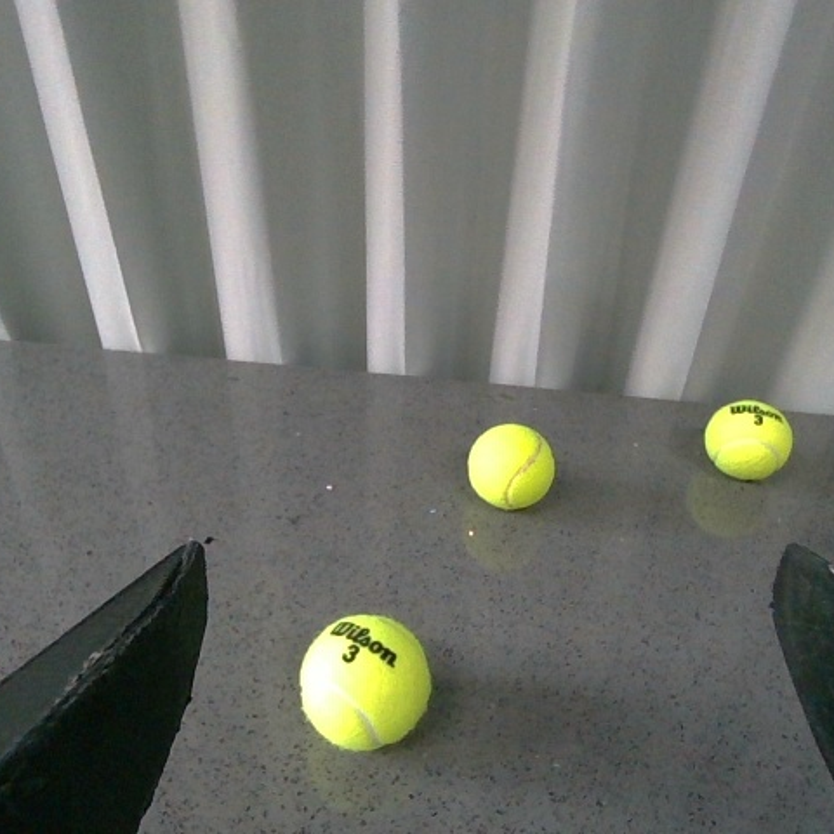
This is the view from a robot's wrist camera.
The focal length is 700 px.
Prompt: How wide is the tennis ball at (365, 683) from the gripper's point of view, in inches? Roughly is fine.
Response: 3 in, roughly.

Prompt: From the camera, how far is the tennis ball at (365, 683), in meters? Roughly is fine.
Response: Estimated at 0.34 m.

